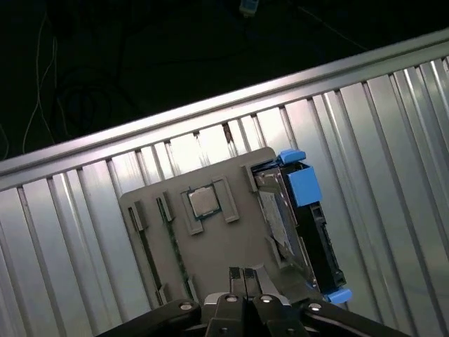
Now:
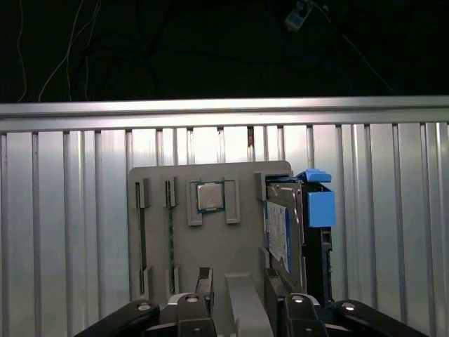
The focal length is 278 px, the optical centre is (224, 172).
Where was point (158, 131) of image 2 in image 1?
[137, 152]
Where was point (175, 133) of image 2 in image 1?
[154, 150]
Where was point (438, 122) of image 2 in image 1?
[405, 69]
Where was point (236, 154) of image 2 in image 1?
[217, 153]
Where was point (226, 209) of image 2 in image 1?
[222, 209]
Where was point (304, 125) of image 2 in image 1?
[276, 107]
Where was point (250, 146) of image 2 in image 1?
[229, 142]
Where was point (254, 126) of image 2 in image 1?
[228, 121]
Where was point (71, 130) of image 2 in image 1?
[53, 175]
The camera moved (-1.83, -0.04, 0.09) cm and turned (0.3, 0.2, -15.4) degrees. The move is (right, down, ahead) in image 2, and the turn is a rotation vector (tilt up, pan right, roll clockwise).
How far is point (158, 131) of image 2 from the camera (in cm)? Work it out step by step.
In image 1: (137, 152)
Lens distortion: small
With the camera's turn undone = (137, 152) rotated by (-0.3, -0.2, 15.4) degrees = (144, 131)
Parallax in x = 144 - 158 = -14 px
Pixels from centre = 144 - 224 = -80 px
Depth = (focal length · move right - pixels from centre · move ahead) / parallax = (278 · (-1.83) - (-80) · 0.09) / (-14) = (-508.74 - (-7.2)) / (-14) = -501.54 / (-14) = 35.8 cm
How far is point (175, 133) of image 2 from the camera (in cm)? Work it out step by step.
In image 1: (154, 150)
Lens distortion: small
With the camera's turn undone = (154, 150) rotated by (-0.3, -0.2, 15.4) degrees = (161, 133)
Parallax in x = 161 - 175 = -14 px
Pixels from centre = 161 - 224 = -63 px
Depth = (focal length · move right - pixels from centre · move ahead) / parallax = (278 · (-1.83) - (-63) · 0.09) / (-14) = (-508.74 - (-5.67)) / (-14) = -503.07 / (-14) = 35.9 cm
